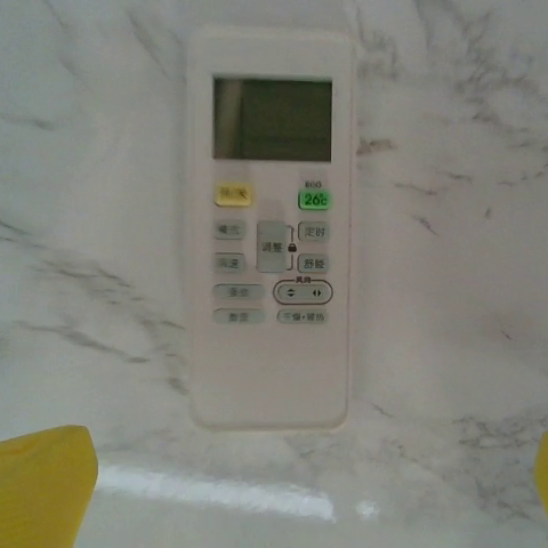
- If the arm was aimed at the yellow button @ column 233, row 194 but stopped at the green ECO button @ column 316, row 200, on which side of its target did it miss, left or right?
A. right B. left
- A.
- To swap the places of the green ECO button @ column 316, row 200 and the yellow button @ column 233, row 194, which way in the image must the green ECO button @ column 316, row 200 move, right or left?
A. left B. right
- A.
